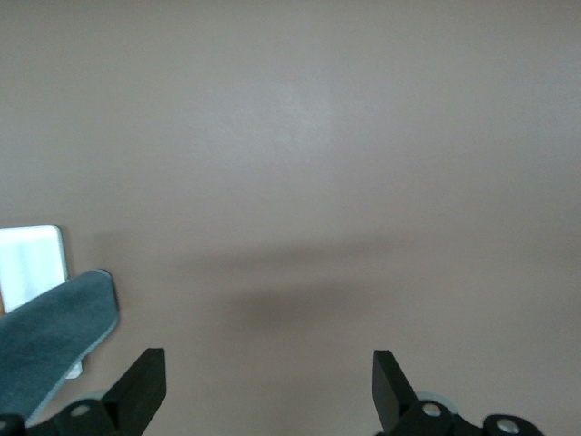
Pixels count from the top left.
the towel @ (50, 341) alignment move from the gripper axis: left: 303 mm / down: 115 mm
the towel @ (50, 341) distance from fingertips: 425 mm
